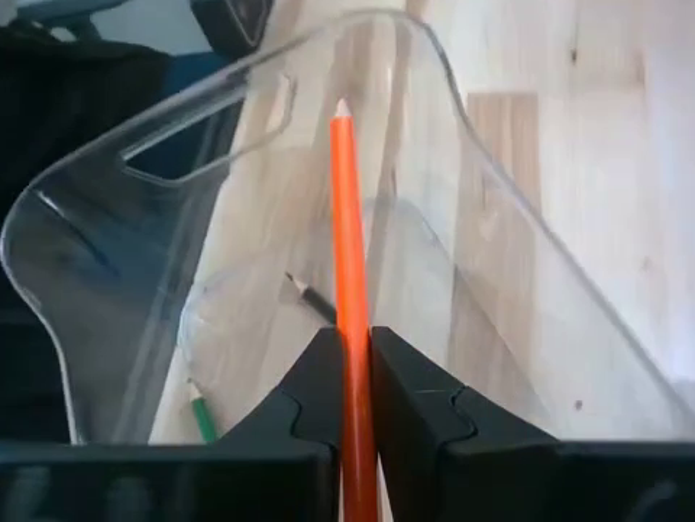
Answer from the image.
Operator: What's the depth of the orange pencil near [345, 239] in this frame?
Robot: Somewhere near 12.2 cm.
Operator: Give me the difference in range between point [184, 261] and point [90, 282], the first being farther.
Robot: About 6.8 cm further away.
Operator: Between the orange pencil near [345, 239] and point [90, 282], what's the distance?
Robot: The distance is about 14.1 cm.
